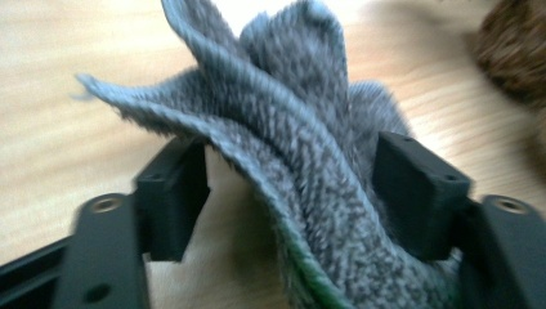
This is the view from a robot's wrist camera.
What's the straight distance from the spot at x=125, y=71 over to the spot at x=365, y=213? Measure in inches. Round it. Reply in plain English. The spot at x=125, y=71 and the spot at x=365, y=213 sit about 7 in from each other.
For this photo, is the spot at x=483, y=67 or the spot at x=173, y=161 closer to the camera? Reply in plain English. Of the spot at x=483, y=67 and the spot at x=173, y=161, the shallower in depth is the spot at x=173, y=161.
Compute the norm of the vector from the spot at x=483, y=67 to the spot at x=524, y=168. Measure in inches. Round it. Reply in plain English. The distance of the spot at x=483, y=67 from the spot at x=524, y=168 is about 3 in.
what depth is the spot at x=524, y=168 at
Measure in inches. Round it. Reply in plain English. From the lens, the spot at x=524, y=168 is about 7 in away.
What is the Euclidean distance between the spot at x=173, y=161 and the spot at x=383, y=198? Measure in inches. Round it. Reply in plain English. In the real scene, the spot at x=173, y=161 and the spot at x=383, y=198 are separated by 3 in, point to point.
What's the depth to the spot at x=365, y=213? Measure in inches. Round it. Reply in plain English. In camera coordinates, the spot at x=365, y=213 has a depth of 3 in.
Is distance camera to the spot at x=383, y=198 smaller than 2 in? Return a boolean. False
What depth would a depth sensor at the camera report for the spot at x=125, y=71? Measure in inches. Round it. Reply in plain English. Along the camera's viewing axis, the spot at x=125, y=71 is 7 in out.
